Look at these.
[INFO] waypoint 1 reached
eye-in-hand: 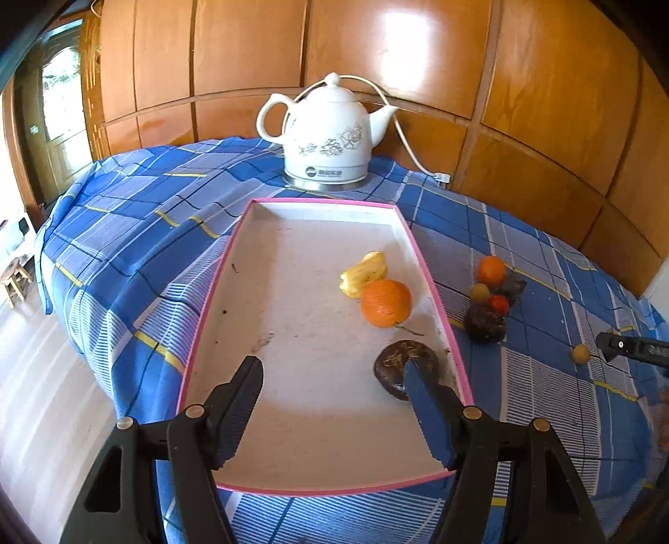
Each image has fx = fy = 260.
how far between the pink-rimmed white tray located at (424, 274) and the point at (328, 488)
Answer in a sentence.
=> My estimate is 19.0 centimeters.
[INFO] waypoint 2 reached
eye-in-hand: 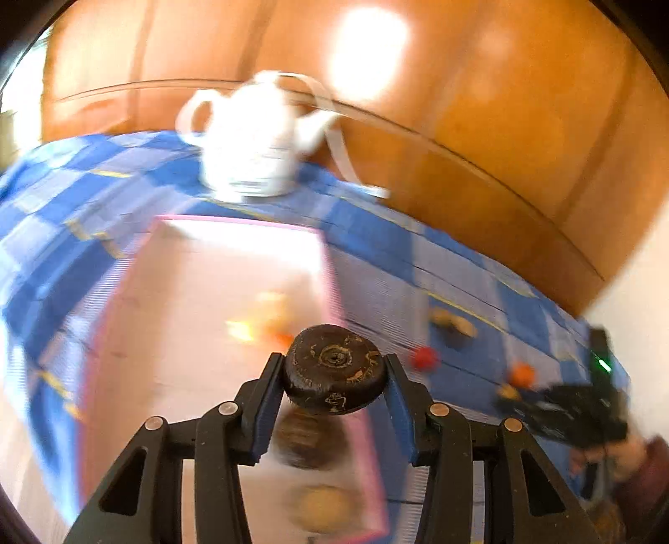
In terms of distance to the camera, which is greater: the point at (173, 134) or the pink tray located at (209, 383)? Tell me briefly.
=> The point at (173, 134).
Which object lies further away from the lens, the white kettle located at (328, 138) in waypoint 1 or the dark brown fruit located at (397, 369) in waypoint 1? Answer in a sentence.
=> The white kettle is the more distant one.
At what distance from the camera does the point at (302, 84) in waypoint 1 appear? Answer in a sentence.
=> The point at (302, 84) in waypoint 1 sits about 44.2 centimeters away.
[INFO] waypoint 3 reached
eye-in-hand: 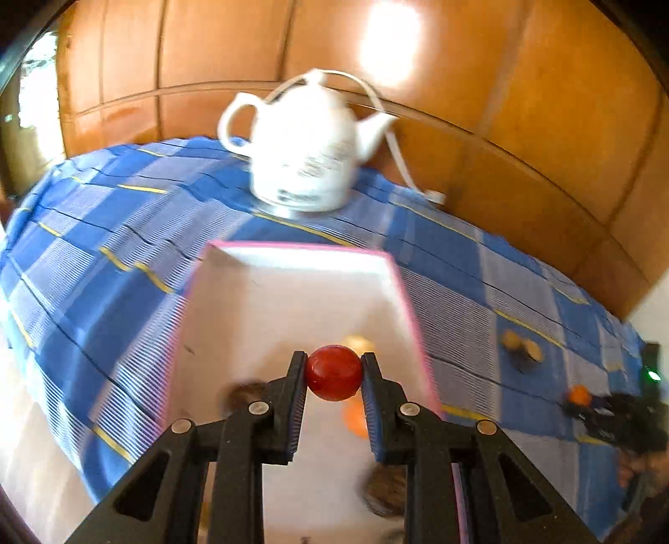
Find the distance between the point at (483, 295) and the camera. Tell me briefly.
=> Approximately 30.2 centimeters.
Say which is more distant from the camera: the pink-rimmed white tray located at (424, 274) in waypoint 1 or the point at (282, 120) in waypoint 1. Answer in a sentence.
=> My answer is the point at (282, 120) in waypoint 1.
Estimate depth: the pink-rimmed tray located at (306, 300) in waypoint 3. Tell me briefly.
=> Maybe 23.9 centimeters.
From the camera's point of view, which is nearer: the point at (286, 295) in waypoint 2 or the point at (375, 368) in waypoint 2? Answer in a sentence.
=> That would be the point at (375, 368) in waypoint 2.
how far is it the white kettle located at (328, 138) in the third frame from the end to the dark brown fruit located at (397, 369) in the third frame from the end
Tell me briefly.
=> Straight line: 32.4 centimeters.
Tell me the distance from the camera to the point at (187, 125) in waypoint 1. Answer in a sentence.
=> That's 59.0 centimeters.
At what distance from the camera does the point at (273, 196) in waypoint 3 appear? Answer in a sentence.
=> That's 31.0 centimeters.
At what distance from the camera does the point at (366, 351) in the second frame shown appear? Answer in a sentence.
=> I'd say 10.3 centimeters.
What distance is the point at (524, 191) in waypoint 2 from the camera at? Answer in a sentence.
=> I'd say 39.9 centimeters.
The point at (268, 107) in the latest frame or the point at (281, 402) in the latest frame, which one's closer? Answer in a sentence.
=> The point at (281, 402) in the latest frame is closer.
